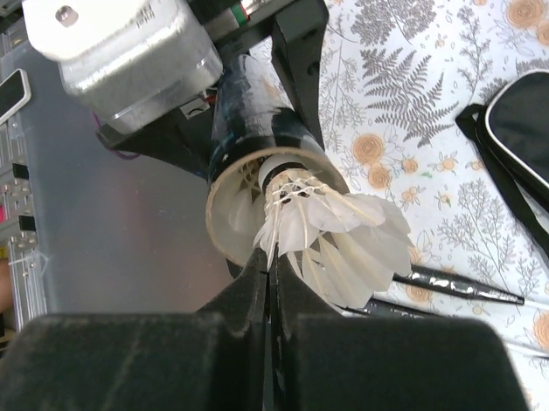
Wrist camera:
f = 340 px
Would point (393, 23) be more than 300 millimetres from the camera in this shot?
yep
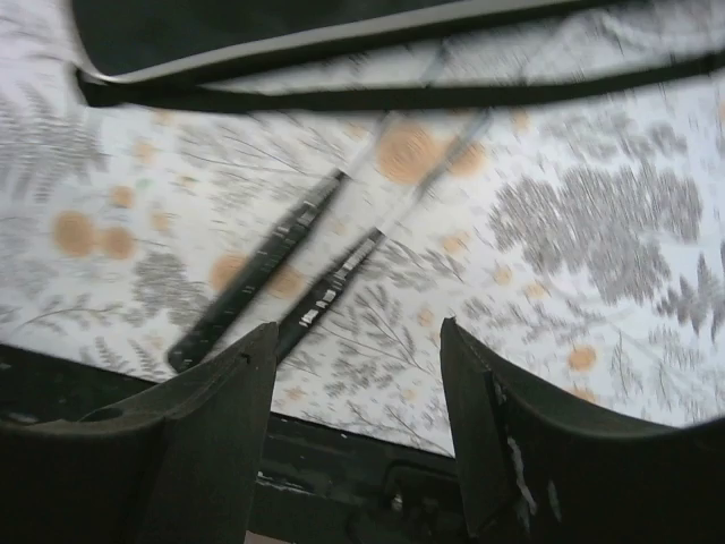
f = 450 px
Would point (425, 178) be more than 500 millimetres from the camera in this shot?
nope
